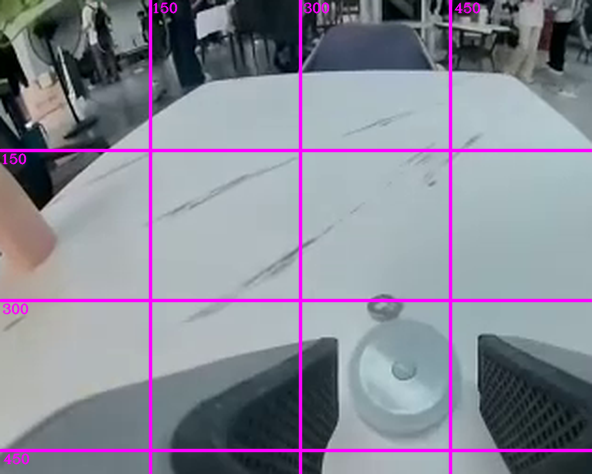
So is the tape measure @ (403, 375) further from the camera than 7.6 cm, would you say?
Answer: Yes.
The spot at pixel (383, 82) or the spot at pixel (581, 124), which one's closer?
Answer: The spot at pixel (383, 82).
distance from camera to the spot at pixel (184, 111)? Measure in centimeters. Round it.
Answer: 52 cm.
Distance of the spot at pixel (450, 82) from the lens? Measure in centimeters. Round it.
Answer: 41 cm.
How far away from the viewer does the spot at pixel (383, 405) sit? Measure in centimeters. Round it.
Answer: 12 cm.
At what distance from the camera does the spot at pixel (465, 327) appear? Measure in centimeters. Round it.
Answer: 13 cm.
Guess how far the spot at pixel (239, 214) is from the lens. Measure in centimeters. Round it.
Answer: 25 cm.
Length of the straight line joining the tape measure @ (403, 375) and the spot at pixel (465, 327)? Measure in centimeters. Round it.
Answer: 4 cm.
